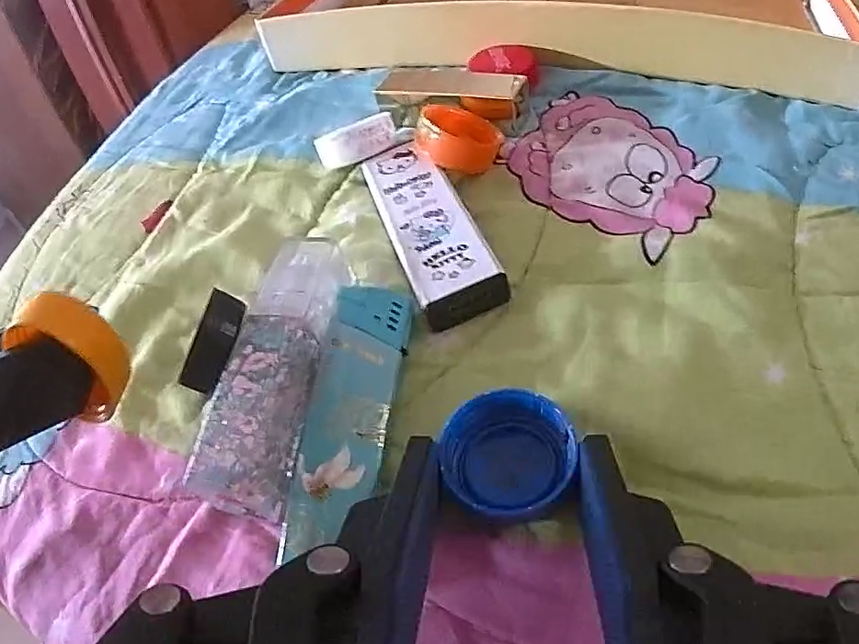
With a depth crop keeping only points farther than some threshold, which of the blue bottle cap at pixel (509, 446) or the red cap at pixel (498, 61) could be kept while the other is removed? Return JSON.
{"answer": "the red cap"}

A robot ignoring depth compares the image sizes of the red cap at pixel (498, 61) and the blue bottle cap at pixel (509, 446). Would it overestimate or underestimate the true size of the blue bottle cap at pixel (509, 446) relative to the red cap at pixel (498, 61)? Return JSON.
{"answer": "overestimate"}

